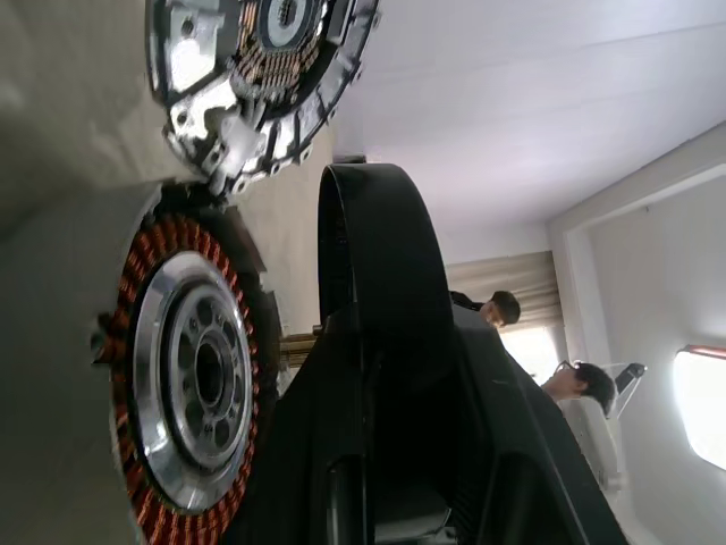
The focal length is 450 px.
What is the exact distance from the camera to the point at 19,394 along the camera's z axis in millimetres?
66

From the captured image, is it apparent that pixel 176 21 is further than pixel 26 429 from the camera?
Yes

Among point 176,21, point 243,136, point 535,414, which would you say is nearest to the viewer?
point 535,414

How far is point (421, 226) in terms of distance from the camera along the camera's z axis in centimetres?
8.2

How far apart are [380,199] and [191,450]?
7.3 centimetres

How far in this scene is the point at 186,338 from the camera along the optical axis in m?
0.111

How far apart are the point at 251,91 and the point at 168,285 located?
5.7 centimetres

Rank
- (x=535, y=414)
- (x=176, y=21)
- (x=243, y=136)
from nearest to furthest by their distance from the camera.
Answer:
(x=535, y=414)
(x=176, y=21)
(x=243, y=136)

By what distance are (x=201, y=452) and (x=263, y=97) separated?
0.096 meters

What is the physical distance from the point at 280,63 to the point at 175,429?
101 mm

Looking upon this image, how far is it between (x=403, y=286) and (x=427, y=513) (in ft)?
0.126

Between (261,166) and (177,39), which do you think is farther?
(261,166)

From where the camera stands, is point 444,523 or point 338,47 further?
point 338,47

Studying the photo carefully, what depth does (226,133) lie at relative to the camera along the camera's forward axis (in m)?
0.119

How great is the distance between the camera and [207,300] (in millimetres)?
124

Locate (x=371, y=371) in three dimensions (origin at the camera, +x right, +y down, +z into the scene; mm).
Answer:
(1, 15, 70)

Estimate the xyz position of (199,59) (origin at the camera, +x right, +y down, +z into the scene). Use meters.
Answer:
(-0.038, -0.050, 0.103)

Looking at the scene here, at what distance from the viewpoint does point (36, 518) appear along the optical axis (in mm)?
64

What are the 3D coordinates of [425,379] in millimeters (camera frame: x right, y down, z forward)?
(10, 16, 70)

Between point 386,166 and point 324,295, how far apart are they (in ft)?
0.331

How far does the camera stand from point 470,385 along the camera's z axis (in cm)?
6.4

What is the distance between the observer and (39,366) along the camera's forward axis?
68mm

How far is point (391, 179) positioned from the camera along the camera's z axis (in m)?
0.092
